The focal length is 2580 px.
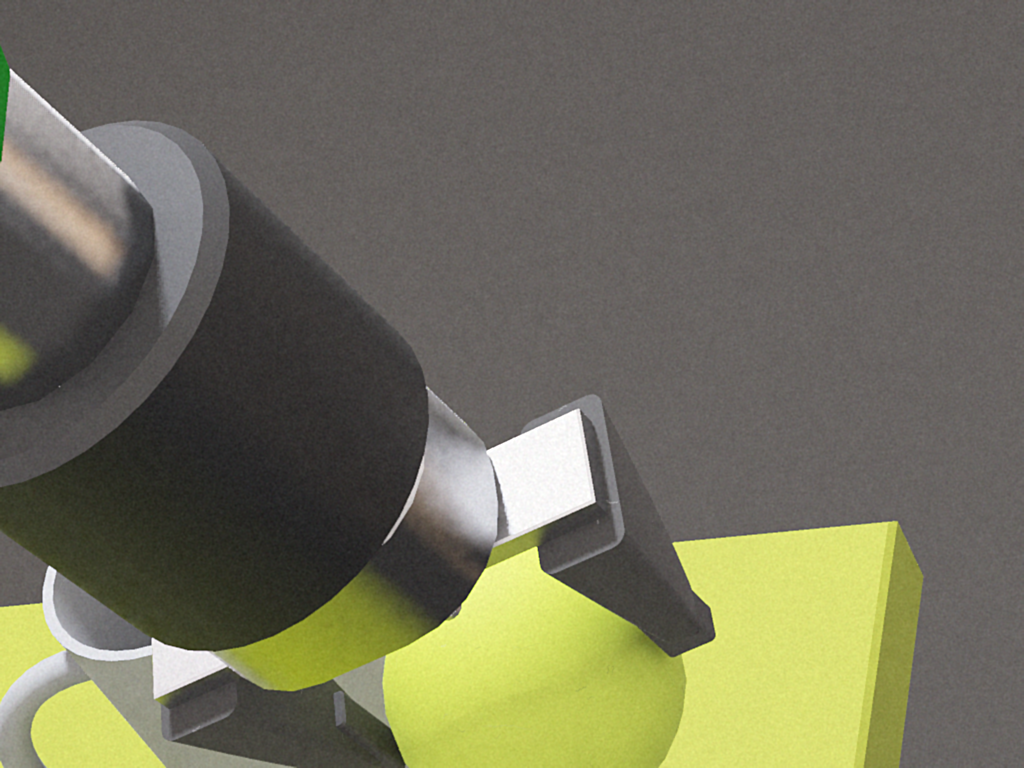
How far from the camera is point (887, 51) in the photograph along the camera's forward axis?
218.7cm

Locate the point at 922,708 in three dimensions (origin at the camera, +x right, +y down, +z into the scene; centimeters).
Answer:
(27.2, 21.5, 171.0)

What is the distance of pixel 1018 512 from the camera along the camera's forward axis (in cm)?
179.0

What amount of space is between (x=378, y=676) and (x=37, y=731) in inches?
6.09

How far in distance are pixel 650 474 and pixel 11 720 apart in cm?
128.0

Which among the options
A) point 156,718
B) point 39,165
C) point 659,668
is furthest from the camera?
point 156,718

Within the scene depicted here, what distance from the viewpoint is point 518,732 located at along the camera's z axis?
510 mm

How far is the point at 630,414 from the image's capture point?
201.2 cm

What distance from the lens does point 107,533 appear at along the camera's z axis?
417mm

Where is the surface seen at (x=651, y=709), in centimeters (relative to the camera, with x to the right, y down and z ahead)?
(2.8, 6.6, 51.9)

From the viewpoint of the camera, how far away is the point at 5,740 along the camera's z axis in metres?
0.706

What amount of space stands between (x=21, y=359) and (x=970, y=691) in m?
1.373

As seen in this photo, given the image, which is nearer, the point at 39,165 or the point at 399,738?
the point at 39,165

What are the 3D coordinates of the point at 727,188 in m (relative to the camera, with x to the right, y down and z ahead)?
(0.180, -0.163, 2.149)

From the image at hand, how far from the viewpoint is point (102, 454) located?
0.402 metres

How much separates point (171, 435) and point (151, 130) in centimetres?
5.6

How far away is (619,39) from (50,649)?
1580mm

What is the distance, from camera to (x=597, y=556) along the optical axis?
468 mm

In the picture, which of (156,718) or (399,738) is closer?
(399,738)

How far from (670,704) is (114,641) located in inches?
9.76

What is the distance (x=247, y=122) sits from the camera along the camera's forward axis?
2503 millimetres

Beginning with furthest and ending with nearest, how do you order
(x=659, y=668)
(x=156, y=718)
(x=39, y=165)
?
1. (x=156, y=718)
2. (x=659, y=668)
3. (x=39, y=165)
